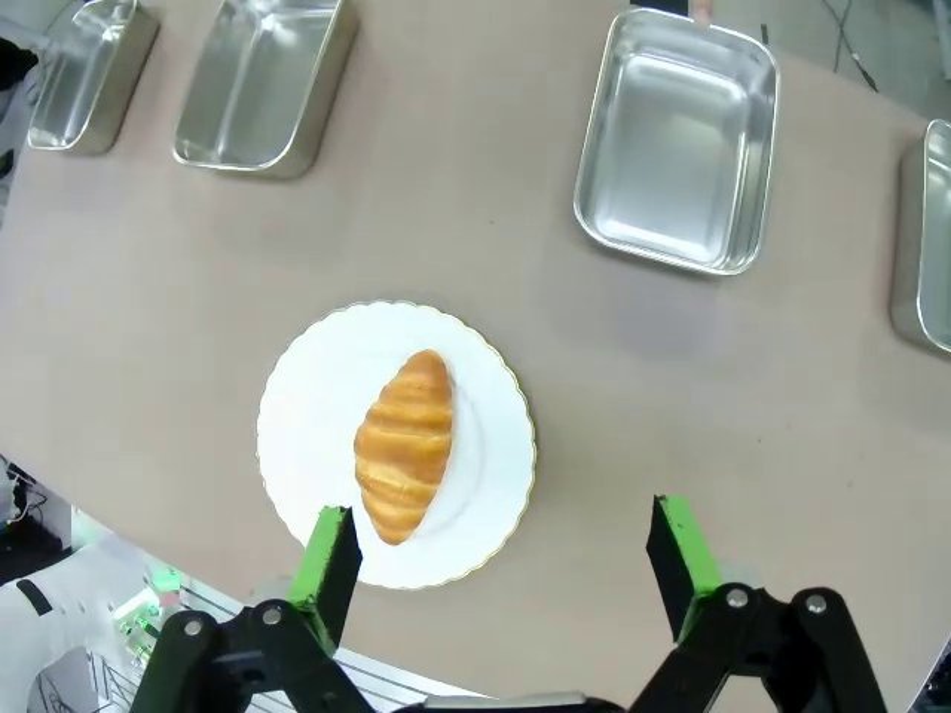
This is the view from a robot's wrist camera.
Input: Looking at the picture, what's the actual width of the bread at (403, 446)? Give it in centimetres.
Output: ~6.5 cm
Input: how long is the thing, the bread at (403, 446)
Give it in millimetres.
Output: ~127 mm
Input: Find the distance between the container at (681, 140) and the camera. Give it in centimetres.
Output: ~36.3 cm
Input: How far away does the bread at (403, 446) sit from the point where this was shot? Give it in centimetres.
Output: ~36.3 cm
